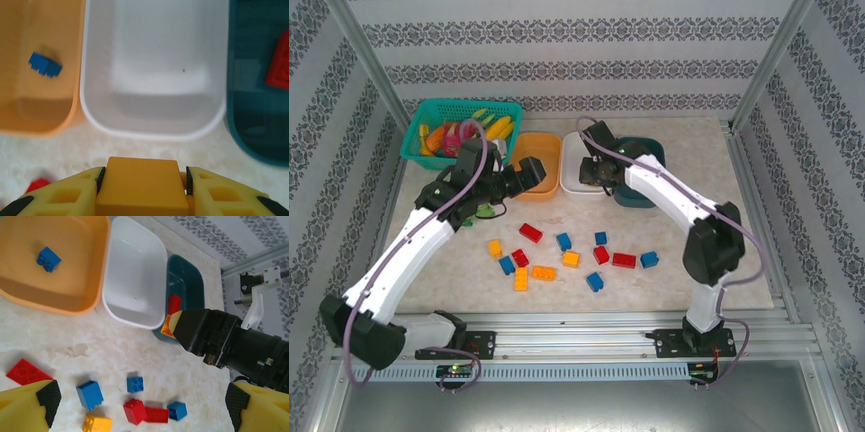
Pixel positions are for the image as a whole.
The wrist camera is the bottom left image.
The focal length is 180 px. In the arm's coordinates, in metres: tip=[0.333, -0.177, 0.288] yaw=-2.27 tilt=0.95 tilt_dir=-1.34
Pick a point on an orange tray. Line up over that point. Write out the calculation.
Orange tray: at (81, 283)
Going straight down, the gripper lands at: (41, 376)
Error right in the image ≈ 0.051 m
Error up in the image ≈ 0.185 m
Image right, in the arm's axes = (cos(yaw), sin(yaw)) = (cos(-2.27), sin(-2.27)) = (-0.644, -0.765)
Image up, in the arm's axes = (-sin(yaw), cos(yaw)) = (0.765, -0.644)
Move = error right × image right + error up × image up = 0.051 × (-0.644, -0.765) + 0.185 × (0.765, -0.644) = (0.109, -0.158) m
New position = tip + move = (0.333, -0.177) + (0.109, -0.158) = (0.442, -0.335) m
Distance to move = √(0.109² + (-0.158)²) = 0.192 m
Lined up before the move (within 0.02 m)? 0.192 ≥ 0.02, so no
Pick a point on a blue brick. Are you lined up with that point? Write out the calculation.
Blue brick: at (48, 259)
Going straight down, the gripper lands at: (41, 376)
Error right in the image ≈ -0.020 m (measured parallel to the ground, though from here the point appears right of the landing spot)
Error up in the image ≈ 0.196 m
Image right, in the arm's axes = (cos(yaw), sin(yaw)) = (cos(-2.27), sin(-2.27)) = (-0.644, -0.765)
Image up, in the arm's axes = (-sin(yaw), cos(yaw)) = (0.765, -0.644)
Move = error right × image right + error up × image up = -0.020 × (-0.644, -0.765) + 0.196 × (0.765, -0.644) = (0.163, -0.111) m
New position = tip + move = (0.333, -0.177) + (0.163, -0.111) = (0.496, -0.288) m
Distance to move = √(0.163² + (-0.111)²) = 0.197 m
Lined up (within 0.02 m)? 0.197 ≥ 0.02, so no
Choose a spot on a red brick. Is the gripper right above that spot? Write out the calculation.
Red brick: at (175, 302)
Going straight down, the gripper lands at: (41, 376)
Error right in the image ≈ 0.309 m
Error up in the image ≈ 0.203 m
Image right, in the arm's axes = (cos(yaw), sin(yaw)) = (cos(-2.27), sin(-2.27)) = (-0.644, -0.765)
Image up, in the arm's axes = (-sin(yaw), cos(yaw)) = (0.765, -0.644)
Move = error right × image right + error up × image up = 0.309 × (-0.644, -0.765) + 0.203 × (0.765, -0.644) = (-0.044, -0.367) m
New position = tip + move = (0.333, -0.177) + (-0.044, -0.367) = (0.289, -0.544) m
Distance to move = √((-0.044)² + (-0.367)²) = 0.370 m
Lined up (within 0.02 m)? 0.370 ≥ 0.02, so no
